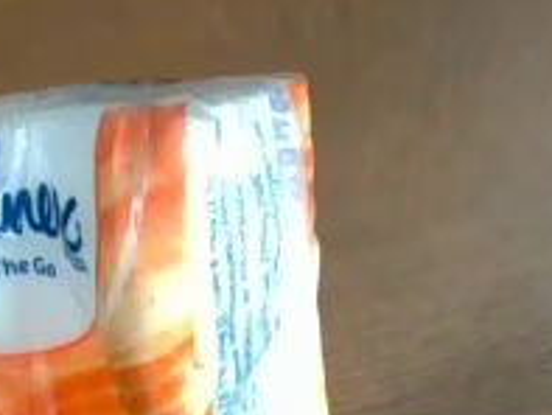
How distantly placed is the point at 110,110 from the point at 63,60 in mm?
98

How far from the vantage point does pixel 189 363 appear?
9.4cm

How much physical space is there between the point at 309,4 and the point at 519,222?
2.67 inches

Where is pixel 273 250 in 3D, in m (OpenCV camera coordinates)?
(-0.001, 0.005, 0.108)

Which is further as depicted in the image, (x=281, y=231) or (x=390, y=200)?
(x=390, y=200)

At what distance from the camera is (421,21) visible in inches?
7.86

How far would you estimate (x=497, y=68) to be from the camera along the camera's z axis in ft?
0.667

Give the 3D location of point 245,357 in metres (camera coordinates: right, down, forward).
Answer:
(-0.004, 0.017, 0.104)

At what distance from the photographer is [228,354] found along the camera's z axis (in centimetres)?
10.2

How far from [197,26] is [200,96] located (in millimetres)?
92

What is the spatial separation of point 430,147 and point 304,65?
0.033 metres

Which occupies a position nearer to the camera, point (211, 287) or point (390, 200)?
point (211, 287)

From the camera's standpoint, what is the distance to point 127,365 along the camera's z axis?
0.095m

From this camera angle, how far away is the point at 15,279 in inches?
4.15

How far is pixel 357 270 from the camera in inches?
8.18

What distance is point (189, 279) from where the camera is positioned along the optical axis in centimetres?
9.6

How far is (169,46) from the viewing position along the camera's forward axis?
19.5 centimetres

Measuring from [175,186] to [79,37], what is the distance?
0.106 meters

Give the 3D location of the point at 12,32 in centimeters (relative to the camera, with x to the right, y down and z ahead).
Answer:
(-5.7, -3.8, 19.0)
